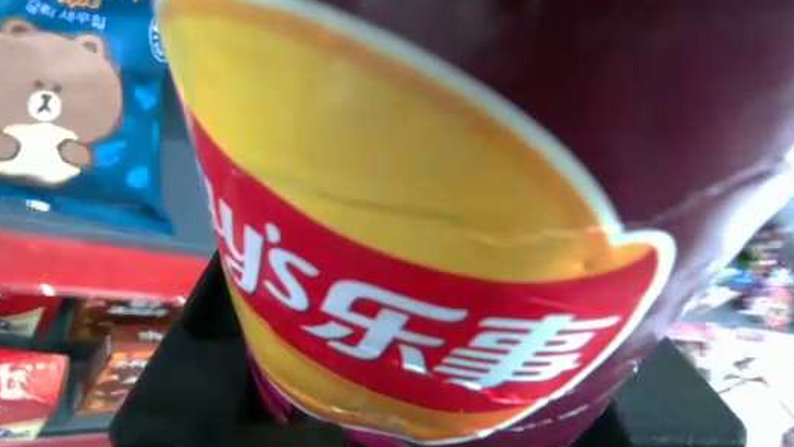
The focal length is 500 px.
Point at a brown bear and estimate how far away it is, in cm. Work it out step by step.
Position in the image: (40, 85)
Endpoints: (31, 183), (47, 32)
Span in the image = √((47 - 31)² + (183 - 32)²) = 152 px
Real span ≈ 8.9 cm
Distance = focal length · real span / span in the image = 500 · 8.9 / 152 = 29.3 cm
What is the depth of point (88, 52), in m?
0.29
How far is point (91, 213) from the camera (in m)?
0.34
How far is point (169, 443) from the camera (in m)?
0.07
